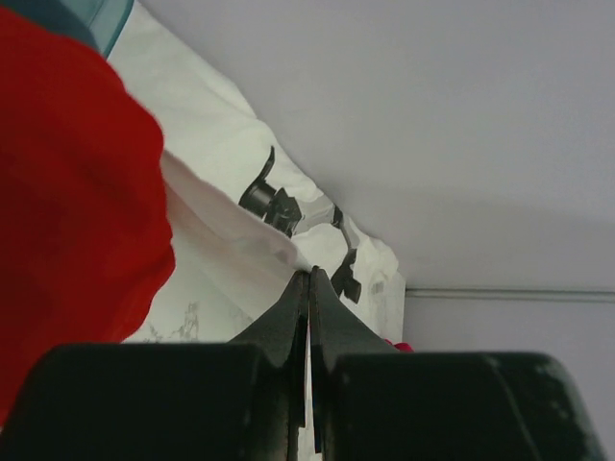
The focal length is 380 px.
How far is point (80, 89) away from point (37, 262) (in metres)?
0.065

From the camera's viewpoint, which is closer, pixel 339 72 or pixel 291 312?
pixel 291 312

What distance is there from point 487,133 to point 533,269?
0.466 metres

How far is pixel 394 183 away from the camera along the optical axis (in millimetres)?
532

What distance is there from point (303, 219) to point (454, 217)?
249 millimetres

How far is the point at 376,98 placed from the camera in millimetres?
381

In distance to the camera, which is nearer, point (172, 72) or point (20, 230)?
point (20, 230)

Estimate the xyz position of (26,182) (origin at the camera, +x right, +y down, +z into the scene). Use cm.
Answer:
(-8.8, -1.5, 11.4)

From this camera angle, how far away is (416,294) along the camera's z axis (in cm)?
99.7

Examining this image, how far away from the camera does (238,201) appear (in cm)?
41.0

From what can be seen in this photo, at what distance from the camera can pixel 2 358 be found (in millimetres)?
108

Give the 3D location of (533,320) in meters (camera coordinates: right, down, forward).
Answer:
(0.504, 0.201, 0.850)

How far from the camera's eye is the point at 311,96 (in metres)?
0.394

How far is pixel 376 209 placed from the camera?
0.617 m

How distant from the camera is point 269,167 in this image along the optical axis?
462mm

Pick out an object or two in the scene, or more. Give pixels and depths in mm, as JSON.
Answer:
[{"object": "bright red shirt", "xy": [67, 193], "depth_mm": 125}]

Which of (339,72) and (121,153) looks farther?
(339,72)

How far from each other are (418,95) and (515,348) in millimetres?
718
